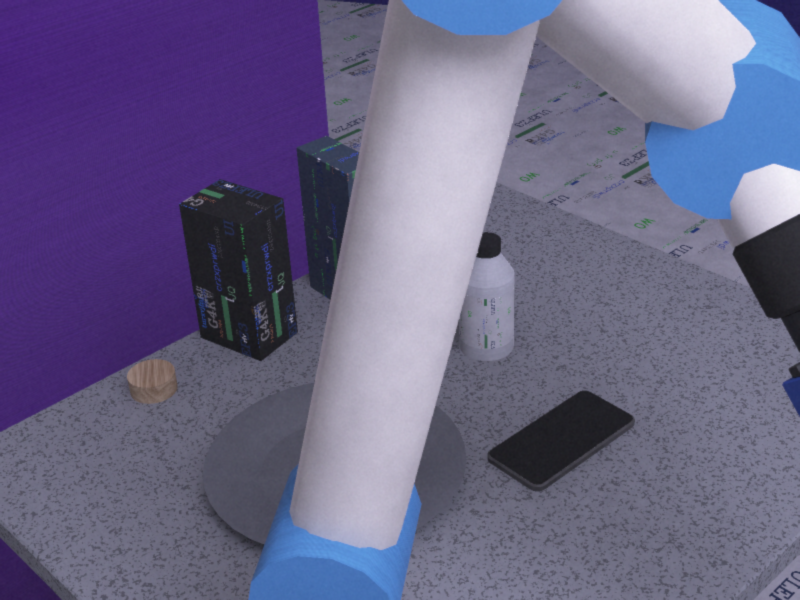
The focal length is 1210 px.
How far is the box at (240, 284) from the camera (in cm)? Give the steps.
Physical span ≈ 18.3 cm
Edges: (229, 182), (248, 356)
Span in the image = √((248 − 229)² + (356 − 182)²) = 175 px
Distance from the camera = focal length × physical span ÷ span in the image = 1210 × 18.3 ÷ 175 = 126.5 cm
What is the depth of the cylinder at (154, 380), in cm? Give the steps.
Physical span ≈ 4.6 cm
Edges: (129, 386), (175, 376)
Span in the image = √((175 − 129)² + (386 − 376)²) = 47 px
Distance from the camera = focal length × physical span ÷ span in the image = 1210 × 4.6 ÷ 47 = 118.4 cm
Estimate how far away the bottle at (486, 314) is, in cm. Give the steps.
Physical span ≈ 13.6 cm
Edges: (486, 232), (486, 360)
Span in the image = 360 − 232 = 128 px
Distance from the camera = focal length × physical span ÷ span in the image = 1210 × 13.6 ÷ 128 = 128.6 cm
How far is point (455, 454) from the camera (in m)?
1.110
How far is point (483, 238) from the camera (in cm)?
120.8
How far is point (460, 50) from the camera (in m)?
0.525
